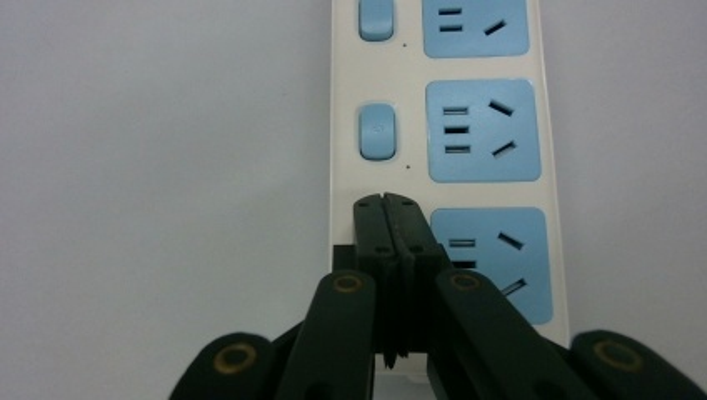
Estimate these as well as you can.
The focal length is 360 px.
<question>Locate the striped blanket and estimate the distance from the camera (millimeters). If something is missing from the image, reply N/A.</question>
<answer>N/A</answer>
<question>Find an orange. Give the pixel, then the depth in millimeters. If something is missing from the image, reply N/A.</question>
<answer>N/A</answer>
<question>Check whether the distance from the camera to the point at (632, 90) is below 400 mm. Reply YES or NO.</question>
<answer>YES.</answer>
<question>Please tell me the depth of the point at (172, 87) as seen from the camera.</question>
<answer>159 mm.</answer>
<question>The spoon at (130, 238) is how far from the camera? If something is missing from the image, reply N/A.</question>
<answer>N/A</answer>
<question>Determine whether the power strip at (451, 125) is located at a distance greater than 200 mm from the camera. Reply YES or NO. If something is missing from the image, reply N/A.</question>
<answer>NO.</answer>
